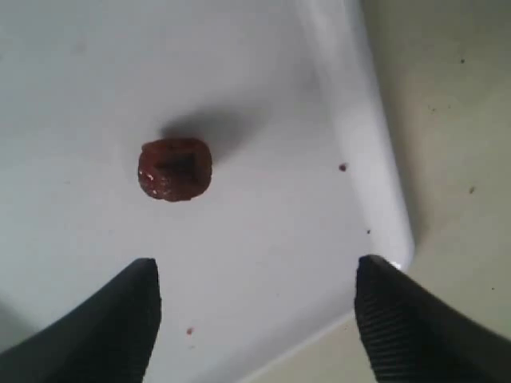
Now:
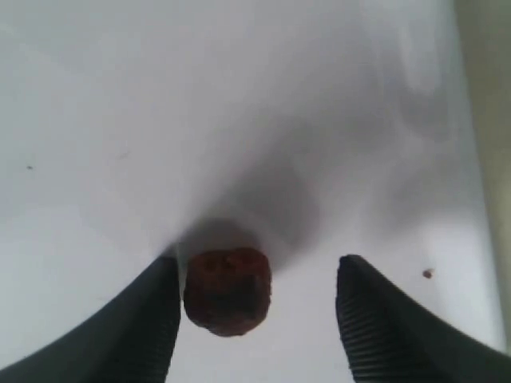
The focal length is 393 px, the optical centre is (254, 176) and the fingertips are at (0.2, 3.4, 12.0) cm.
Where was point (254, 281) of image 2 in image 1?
[195, 157]
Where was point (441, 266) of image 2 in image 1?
[353, 159]
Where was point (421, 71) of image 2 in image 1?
out of view
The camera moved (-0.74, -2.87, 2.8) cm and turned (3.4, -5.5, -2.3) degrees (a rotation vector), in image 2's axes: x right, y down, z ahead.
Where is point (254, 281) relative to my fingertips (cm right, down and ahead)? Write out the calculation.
In image 1: (195, 157)
Lens distortion: small
Without the rotation = (195, 157) rotated by (-3.4, 5.5, 2.3) degrees = (234, 179)
Parallax in y = 179 - 281 = -102 px
Pixels from centre = 179 - 176 = 3 px
Depth = (focal length × move down - pixels from centre × move ahead) / parallax = (393 × (-2.87) - 3 × 2.8) / (-102) = (-1127.91 - 8.4) / (-102) = -1136.31 / (-102) = 11.1 cm
Right of the camera = (x - centre x) × depth / focal length = (254 - 254) × 11.1 / 393 = 0.0 cm
Down from the camera = (y - centre y) × depth / focal length = (281 - 176) × 11.1 / 393 = 3.0 cm
Offset = (right, down, depth) - fingertips = (0.0, 3.0, 11.1) - (0.2, 3.4, 12.0) = (-0.2, -0.4, -0.9) cm
Would closing now pinch that exact spot? yes
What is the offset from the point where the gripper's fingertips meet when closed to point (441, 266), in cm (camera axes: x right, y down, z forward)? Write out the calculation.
In image 1: (353, 159)
Lens distortion: small
Without the rotation = (353, 159) rotated by (-3.4, 5.5, 2.3) degrees = (394, 187)
Parallax in y = 187 - 266 = -79 px
Pixels from centre = 187 - 176 = 11 px
Depth = (focal length × move down - pixels from centre × move ahead) / parallax = (393 × (-2.87) - 11 × 2.8) / (-79) = (-1127.91 - 30.8) / (-79) = -1158.71 / (-79) = 14.7 cm
Right of the camera = (x - centre x) × depth / focal length = (441 - 254) × 14.7 / 393 = 7.0 cm
Down from the camera = (y - centre y) × depth / focal length = (266 - 176) × 14.7 / 393 = 3.4 cm
Offset = (right, down, depth) - fingertips = (7.0, 3.4, 14.7) - (0.2, 3.4, 12.0) = (6.8, 0.0, 2.7) cm
Would closing now pinch that exact spot? no
